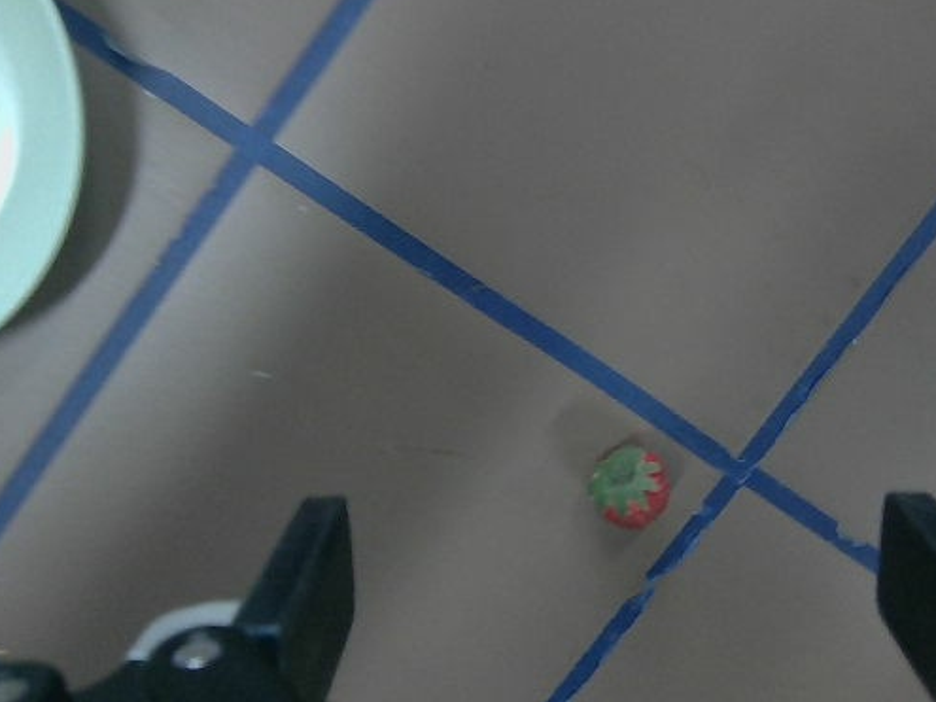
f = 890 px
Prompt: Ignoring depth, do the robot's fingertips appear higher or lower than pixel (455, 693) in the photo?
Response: Higher.

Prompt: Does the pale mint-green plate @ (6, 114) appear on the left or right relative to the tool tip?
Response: Left.

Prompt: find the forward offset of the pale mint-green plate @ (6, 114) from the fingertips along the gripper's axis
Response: 165mm.

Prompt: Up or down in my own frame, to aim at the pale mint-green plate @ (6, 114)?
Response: Up.

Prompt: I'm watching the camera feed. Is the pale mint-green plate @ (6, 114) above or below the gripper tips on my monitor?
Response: Above.

